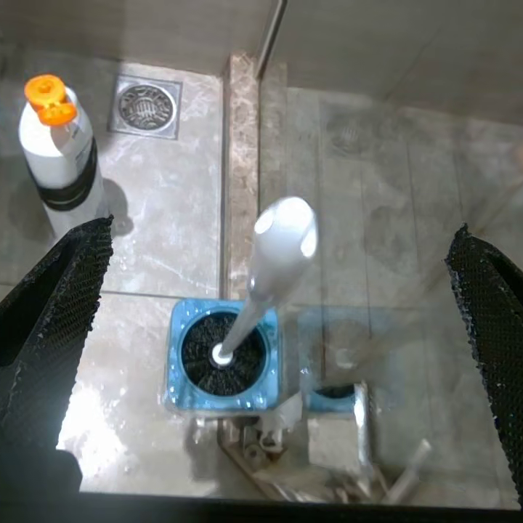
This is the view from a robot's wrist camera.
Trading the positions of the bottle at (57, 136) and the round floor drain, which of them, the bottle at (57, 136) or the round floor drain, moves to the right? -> The bottle
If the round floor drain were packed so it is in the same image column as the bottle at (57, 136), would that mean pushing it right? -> No
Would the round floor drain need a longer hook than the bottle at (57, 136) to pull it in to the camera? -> Yes
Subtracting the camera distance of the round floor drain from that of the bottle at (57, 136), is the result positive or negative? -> Negative
